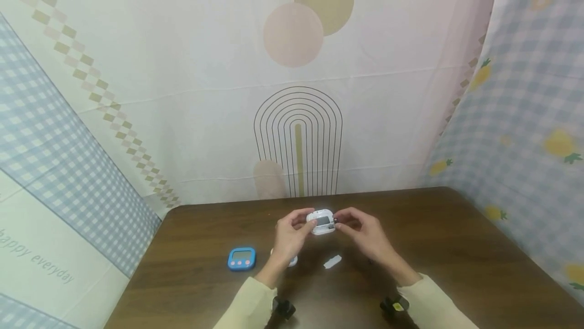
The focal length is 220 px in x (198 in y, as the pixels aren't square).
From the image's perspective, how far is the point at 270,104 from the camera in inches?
21.61

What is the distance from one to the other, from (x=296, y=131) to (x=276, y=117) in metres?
0.075

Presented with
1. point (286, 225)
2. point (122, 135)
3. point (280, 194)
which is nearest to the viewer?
point (286, 225)

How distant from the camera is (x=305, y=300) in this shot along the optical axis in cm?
48.7

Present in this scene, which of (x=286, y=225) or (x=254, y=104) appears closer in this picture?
(x=286, y=225)

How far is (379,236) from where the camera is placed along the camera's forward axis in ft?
1.409

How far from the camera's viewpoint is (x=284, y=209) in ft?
2.460

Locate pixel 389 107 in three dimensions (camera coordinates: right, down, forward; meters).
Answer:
(0.261, -0.167, 0.575)

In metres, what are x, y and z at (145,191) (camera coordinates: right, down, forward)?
(-0.432, 0.089, 0.652)

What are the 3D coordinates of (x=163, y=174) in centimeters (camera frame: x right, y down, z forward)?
(-37.1, 3.2, 63.4)

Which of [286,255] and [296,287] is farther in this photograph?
[296,287]

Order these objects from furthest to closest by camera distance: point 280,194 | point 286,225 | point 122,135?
point 280,194
point 122,135
point 286,225

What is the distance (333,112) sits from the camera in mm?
572

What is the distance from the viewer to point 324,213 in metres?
0.522

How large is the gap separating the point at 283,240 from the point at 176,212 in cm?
46.8

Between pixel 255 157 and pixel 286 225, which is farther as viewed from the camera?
pixel 255 157

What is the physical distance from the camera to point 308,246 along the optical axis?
592 millimetres

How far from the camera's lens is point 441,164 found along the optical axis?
0.711 m

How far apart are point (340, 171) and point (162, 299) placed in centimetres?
59.3

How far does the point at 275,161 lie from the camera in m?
0.664

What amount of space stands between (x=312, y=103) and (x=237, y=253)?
0.477 metres

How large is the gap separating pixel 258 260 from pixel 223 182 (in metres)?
0.291

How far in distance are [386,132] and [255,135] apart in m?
0.368
